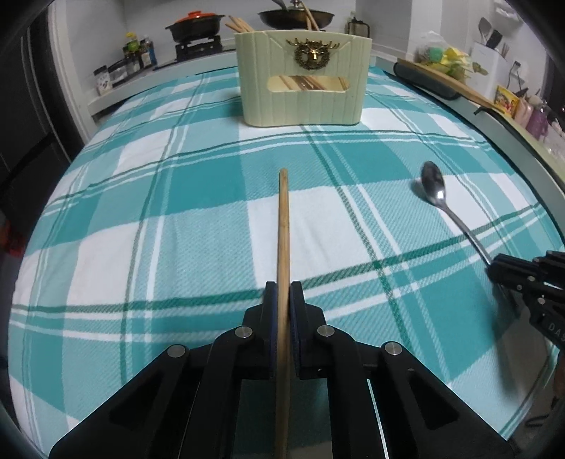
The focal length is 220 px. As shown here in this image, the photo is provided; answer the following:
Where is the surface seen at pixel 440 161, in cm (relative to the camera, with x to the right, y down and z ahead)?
(20.1, -9.1, 21.0)

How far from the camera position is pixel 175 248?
5.71 inches

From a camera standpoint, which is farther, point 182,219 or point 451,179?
point 451,179

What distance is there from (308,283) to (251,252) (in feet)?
0.139

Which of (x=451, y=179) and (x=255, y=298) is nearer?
(x=255, y=298)

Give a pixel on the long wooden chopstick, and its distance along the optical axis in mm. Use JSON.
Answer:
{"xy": [283, 226], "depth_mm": 151}

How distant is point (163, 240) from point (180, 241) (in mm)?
16

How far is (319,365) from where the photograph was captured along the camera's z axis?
0.062m

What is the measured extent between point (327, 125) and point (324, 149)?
6.3cm

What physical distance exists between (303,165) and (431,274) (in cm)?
14.3

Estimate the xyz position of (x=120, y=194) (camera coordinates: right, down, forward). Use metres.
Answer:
(-0.173, -0.043, 0.186)

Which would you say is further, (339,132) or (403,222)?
(339,132)

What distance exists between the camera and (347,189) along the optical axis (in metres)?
0.176

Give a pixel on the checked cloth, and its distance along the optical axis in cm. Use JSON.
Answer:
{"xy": [176, 219], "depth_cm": 16.1}

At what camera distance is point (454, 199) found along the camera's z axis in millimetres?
170

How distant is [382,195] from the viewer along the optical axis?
17.2 centimetres

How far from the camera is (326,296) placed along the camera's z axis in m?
0.122

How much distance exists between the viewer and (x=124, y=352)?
9.7cm

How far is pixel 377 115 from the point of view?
0.275 metres

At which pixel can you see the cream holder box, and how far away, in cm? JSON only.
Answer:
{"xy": [303, 78], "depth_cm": 19.7}
